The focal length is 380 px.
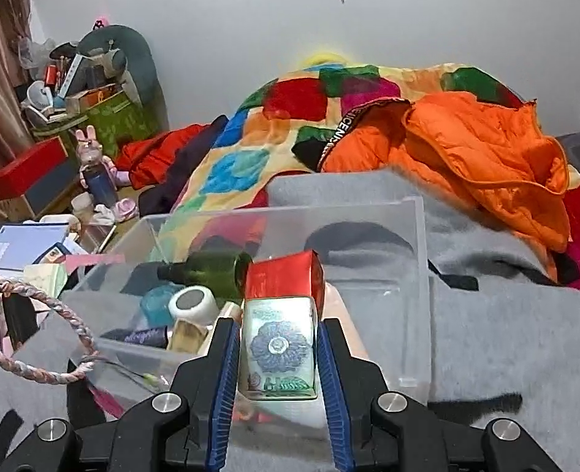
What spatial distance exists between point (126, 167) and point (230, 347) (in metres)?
1.323

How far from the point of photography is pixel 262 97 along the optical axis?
0.881 meters

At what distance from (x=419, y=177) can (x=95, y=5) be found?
2.047 m

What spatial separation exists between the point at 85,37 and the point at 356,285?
6.893 ft

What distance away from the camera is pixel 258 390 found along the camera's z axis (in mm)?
116

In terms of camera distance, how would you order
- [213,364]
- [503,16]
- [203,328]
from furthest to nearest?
[503,16] > [203,328] > [213,364]

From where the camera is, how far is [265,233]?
1.049ft

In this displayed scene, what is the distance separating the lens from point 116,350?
0.201m

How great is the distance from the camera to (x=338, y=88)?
2.780ft

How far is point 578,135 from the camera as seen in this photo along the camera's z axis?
1267 mm

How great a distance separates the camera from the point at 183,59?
1.748 metres

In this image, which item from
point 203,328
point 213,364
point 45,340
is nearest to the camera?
point 213,364

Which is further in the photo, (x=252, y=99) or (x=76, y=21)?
(x=76, y=21)

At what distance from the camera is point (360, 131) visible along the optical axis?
22.38 inches

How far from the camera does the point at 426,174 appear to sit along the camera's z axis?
46.8 centimetres

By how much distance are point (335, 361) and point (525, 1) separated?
1.810 metres

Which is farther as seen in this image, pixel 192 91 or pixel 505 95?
pixel 192 91

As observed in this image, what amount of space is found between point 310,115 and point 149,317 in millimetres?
641

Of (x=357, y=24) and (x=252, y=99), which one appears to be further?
(x=357, y=24)

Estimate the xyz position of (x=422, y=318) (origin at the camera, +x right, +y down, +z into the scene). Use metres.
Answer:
(0.066, 0.040, 0.176)

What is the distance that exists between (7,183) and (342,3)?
4.917 ft

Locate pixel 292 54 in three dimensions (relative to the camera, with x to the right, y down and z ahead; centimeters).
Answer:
(1.9, -84.8, 163.8)

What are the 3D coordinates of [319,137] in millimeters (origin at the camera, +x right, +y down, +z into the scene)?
(63, -207, 776)
